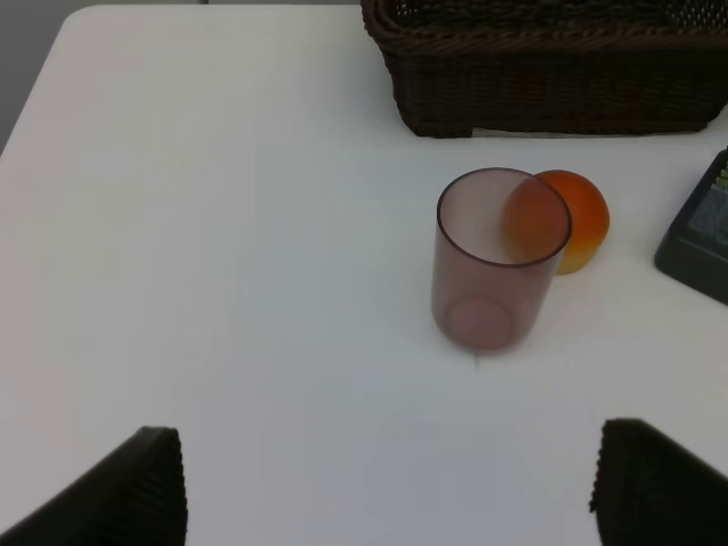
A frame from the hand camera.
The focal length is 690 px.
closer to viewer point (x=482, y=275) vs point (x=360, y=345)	point (x=482, y=275)
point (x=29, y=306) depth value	45.4 centimetres
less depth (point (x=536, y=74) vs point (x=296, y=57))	point (x=536, y=74)
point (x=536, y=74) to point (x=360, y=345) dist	21.7 centimetres
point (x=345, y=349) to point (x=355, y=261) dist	6.9 centimetres
